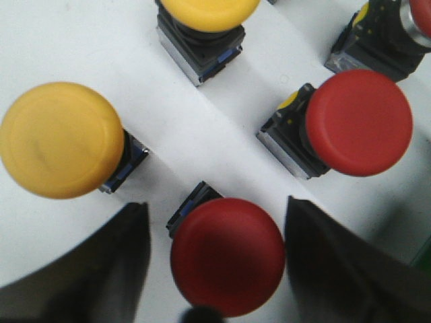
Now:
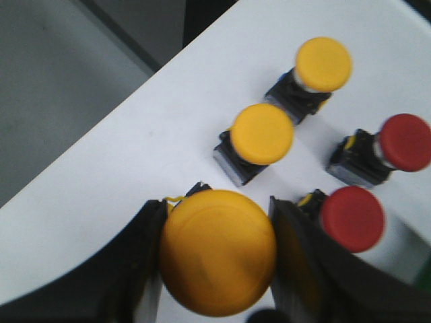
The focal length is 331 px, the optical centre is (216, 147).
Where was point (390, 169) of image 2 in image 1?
[424, 51]
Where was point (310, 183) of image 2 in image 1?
[300, 81]
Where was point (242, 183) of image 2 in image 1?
[200, 79]
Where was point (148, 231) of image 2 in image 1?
on the gripper
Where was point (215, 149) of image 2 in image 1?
[158, 27]
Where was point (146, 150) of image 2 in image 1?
[61, 31]
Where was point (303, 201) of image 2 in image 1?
[284, 102]
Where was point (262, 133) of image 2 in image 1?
out of view
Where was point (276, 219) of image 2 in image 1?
on the gripper
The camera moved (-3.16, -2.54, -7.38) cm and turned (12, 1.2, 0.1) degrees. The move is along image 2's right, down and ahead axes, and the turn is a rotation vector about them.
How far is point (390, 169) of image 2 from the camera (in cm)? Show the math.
Match in image 1: (424, 51)
Lens distortion: small
Without the rotation = (424, 51) rotated by (-12, -1.2, -0.1) degrees = (407, 123)
Shift in y = 123 - 169 = -46 px
Pixels from centre = 123 - 147 = -24 px
Depth = (focal length * move down - pixels from centre * move ahead) / shift = (331 * (-2.54) - (-24) * (-7.38)) / (-46) = (-840.74 - 177.12) / (-46) = -1017.86 / (-46) = 22.1 cm
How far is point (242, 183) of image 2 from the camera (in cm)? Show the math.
Match in image 1: (200, 79)
Lens distortion: small
Without the rotation = (200, 79) rotated by (-12, -1.2, -0.1) degrees = (193, 149)
Shift in x = 193 - 242 = -49 px
Pixels from centre = 193 - 216 = -23 px
Depth = (focal length * move right - pixels from centre * move ahead) / shift = (331 * (-3.16) - (-23) * (-7.38)) / (-49) = (-1045.96 - 169.74) / (-49) = -1215.7 / (-49) = 24.8 cm
